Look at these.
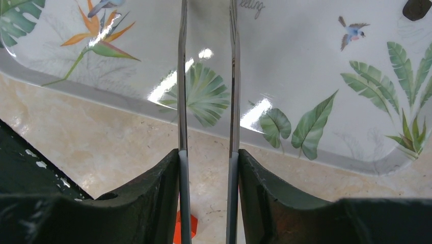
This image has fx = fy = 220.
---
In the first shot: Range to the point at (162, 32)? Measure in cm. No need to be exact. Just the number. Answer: 21
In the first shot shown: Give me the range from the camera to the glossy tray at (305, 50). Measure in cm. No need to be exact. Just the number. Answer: 21
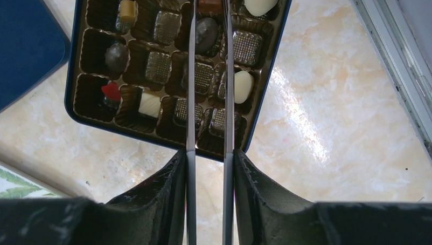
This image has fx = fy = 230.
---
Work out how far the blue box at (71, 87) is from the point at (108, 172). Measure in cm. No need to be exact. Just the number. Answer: 12
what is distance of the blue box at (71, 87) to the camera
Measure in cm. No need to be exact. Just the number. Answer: 23
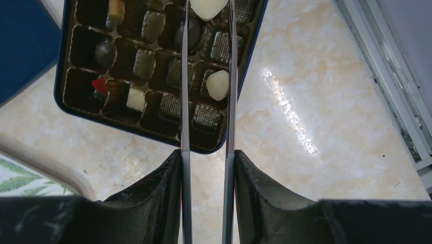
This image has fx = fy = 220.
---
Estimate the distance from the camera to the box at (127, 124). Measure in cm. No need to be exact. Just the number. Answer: 23
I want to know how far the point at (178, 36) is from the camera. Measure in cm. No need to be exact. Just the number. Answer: 23
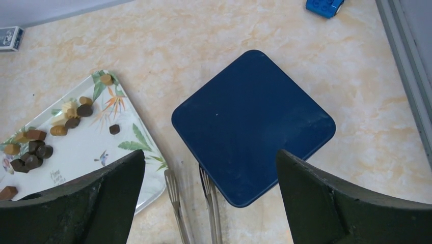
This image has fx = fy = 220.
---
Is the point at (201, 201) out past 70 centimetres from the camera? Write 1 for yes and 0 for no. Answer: 0
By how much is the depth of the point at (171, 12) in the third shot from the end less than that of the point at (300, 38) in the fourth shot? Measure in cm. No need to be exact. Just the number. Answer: 16
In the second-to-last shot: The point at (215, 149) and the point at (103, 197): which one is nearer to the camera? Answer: point at (215, 149)
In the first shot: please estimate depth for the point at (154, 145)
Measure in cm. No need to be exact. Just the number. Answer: 24
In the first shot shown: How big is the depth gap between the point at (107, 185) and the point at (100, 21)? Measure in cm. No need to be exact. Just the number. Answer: 4
